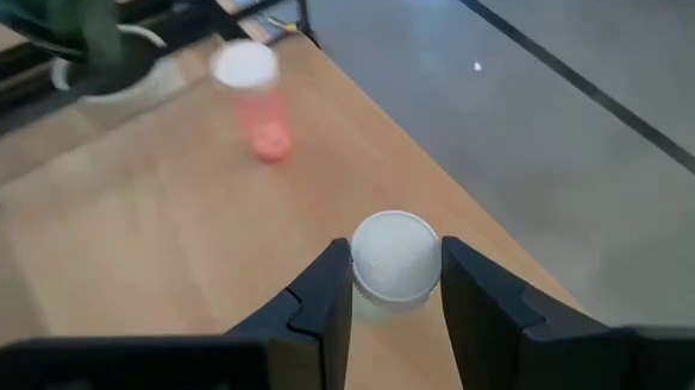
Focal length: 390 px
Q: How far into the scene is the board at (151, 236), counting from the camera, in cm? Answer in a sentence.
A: Along the camera's viewing axis, the board at (151, 236) is 19.1 cm out.
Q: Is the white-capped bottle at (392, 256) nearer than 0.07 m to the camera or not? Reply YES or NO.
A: NO.
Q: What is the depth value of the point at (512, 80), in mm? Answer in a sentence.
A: The estimated depth of the point at (512, 80) from the camera is 1512 mm.
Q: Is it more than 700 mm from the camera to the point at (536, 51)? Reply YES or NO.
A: YES.
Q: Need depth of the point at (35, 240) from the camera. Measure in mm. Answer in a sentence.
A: Measured from the camera, the point at (35, 240) is 189 mm away.
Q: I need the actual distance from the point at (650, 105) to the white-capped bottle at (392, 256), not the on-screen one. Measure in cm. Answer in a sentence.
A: The real-world distance between the point at (650, 105) and the white-capped bottle at (392, 256) is approximately 184.4 cm.
